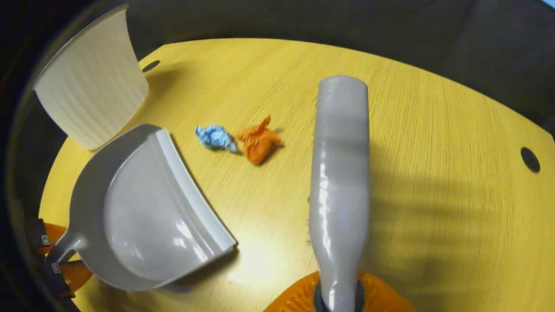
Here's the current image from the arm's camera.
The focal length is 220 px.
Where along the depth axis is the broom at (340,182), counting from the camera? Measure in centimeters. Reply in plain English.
10.1 cm from the camera.
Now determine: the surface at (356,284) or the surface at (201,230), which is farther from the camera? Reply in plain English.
The surface at (201,230) lies farther out.
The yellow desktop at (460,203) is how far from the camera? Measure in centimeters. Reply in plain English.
Its depth is about 16.4 cm.
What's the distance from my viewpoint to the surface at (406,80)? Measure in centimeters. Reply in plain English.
Maybe 27.1 cm.
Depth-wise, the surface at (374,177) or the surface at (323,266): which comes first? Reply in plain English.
The surface at (323,266) is closest.
